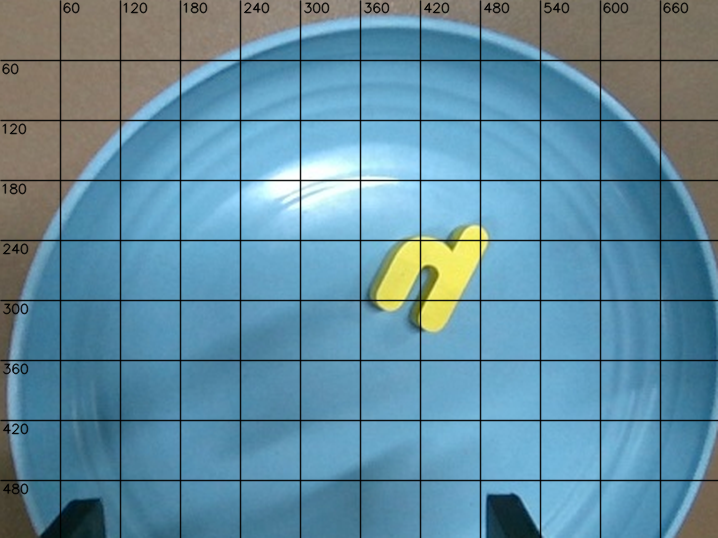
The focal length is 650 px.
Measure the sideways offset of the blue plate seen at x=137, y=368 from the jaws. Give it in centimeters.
4.5 centimetres to the left.
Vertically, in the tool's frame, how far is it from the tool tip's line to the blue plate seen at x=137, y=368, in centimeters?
3.0 centimetres up.
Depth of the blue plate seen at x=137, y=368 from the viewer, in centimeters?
Around 17.9 centimetres.
